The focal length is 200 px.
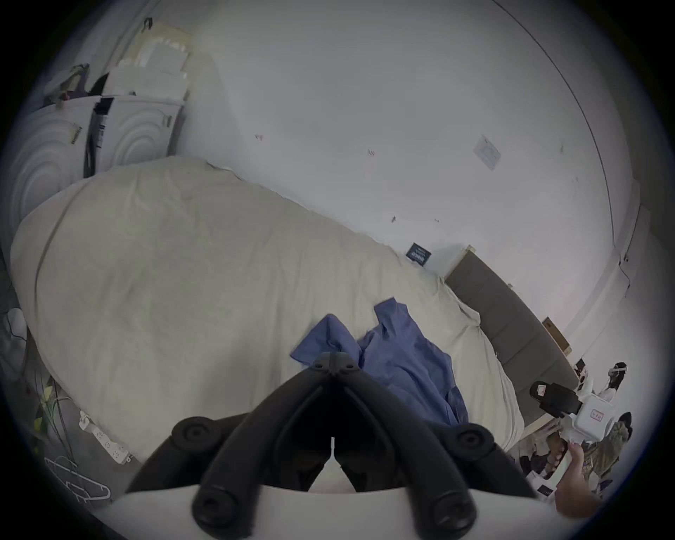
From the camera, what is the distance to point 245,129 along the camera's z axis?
3.010 feet

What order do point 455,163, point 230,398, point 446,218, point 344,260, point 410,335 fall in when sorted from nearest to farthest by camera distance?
point 230,398
point 410,335
point 344,260
point 455,163
point 446,218

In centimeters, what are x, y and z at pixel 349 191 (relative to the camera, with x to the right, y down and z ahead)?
(6.8, -48.0, 113.9)

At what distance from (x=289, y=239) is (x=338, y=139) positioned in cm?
72.9

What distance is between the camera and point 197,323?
0.288 meters

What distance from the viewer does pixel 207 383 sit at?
226mm

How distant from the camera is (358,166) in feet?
3.481

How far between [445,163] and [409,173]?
10.36 inches

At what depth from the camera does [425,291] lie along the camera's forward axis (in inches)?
37.40

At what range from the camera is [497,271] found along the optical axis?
4.701ft

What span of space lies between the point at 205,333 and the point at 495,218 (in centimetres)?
177.7

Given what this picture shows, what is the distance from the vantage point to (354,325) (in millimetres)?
503

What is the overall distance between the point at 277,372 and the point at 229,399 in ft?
0.319

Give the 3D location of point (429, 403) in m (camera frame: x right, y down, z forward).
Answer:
(0.214, 0.311, 0.369)

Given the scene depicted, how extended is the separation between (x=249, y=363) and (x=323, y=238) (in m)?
0.630

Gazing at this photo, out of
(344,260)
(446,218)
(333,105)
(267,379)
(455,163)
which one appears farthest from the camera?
(446,218)

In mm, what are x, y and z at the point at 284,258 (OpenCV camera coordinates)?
(-157, -35, 576)

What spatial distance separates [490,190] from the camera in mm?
1085

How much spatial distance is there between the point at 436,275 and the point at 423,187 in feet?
1.990

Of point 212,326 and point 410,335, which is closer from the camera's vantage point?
point 212,326

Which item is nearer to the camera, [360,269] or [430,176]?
[360,269]

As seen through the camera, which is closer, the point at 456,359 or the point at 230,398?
the point at 230,398

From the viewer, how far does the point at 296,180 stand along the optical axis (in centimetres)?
110.1
